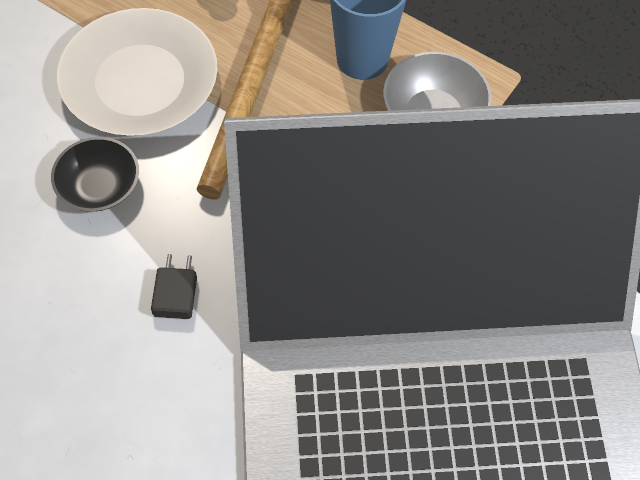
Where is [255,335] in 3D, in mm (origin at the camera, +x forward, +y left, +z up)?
(899, 58, -85)

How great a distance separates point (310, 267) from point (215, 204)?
0.165m

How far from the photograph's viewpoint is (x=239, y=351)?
919 millimetres

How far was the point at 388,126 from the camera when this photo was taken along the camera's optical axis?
0.817 m

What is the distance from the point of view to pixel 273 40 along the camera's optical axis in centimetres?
106.4

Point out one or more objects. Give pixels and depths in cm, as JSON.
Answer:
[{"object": "bowl", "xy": [95, 174], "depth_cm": 100.2}, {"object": "plug", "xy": [174, 291], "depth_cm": 92.6}]

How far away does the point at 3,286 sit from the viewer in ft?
3.104

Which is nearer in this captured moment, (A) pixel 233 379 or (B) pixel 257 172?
(B) pixel 257 172

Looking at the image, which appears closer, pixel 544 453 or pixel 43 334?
pixel 544 453

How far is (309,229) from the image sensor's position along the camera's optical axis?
0.854 metres

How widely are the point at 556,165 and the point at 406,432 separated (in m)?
0.262

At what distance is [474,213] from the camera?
2.814ft

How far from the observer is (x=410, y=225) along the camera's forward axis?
859 millimetres

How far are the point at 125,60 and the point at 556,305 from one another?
515 millimetres

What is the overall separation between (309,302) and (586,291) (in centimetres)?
24.8

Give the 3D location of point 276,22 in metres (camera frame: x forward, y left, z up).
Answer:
(1.073, 0.046, 0.232)

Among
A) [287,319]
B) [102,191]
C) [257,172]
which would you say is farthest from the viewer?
[102,191]

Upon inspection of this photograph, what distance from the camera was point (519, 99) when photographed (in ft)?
6.815
